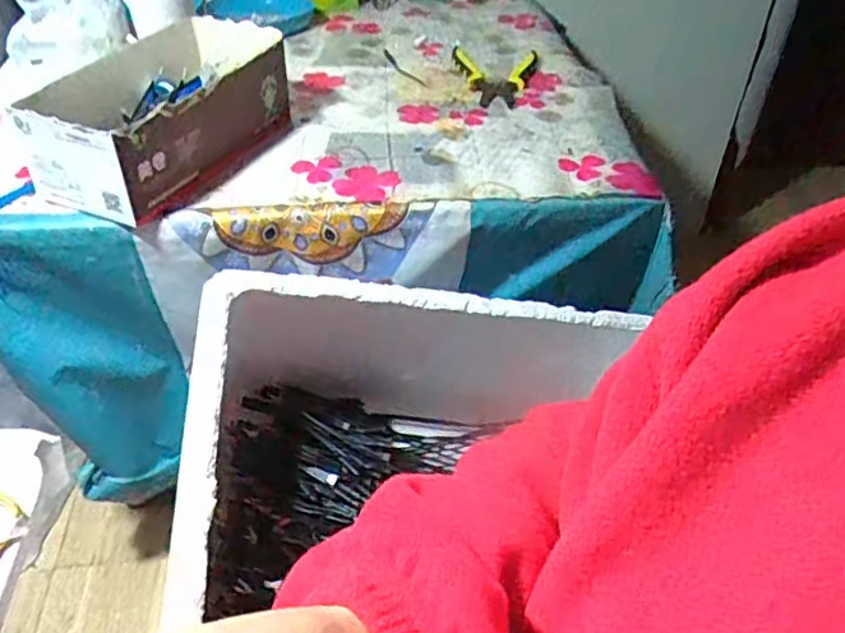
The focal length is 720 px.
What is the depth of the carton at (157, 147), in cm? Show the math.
Edges: (33, 182), (285, 55)
Real size across the line of sight ≈ 28.1 cm
Apparent size = √((285 − 33)² + (182 − 55)²) = 282 px
Depth = focal length × real size / apparent size = 720 × 28.1 / 282 = 71.7 cm
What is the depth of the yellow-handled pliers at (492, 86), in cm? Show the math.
Edges: (451, 58), (539, 58)
Real size across the line of sight ≈ 11.0 cm
Apparent size = 539 − 451 = 88 px
Depth = focal length × real size / apparent size = 720 × 11.0 / 88 = 90.0 cm
